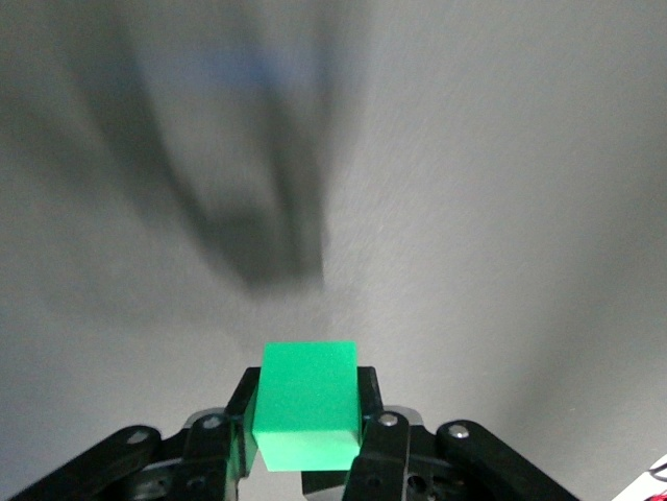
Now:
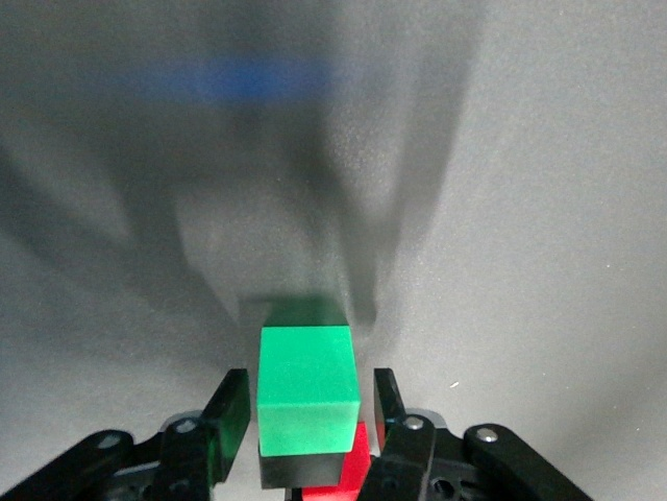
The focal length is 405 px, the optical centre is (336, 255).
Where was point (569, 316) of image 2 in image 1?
hidden
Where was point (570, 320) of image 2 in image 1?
hidden
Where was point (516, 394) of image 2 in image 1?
hidden
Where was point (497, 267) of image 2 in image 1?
hidden
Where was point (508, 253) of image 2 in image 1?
hidden
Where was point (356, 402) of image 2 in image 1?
moved
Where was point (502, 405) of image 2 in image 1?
hidden
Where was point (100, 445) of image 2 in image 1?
on the gripper
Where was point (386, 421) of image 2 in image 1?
on the gripper
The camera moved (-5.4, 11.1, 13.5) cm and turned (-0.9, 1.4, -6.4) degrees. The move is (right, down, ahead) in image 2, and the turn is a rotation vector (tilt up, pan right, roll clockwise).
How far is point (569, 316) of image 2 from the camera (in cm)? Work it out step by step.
Same point in image 1: hidden, so can't triangulate
Estimated depth ≈ 17.4 cm
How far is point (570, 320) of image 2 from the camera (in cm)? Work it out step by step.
Same point in image 1: hidden, so can't triangulate
Estimated depth ≈ 17.6 cm
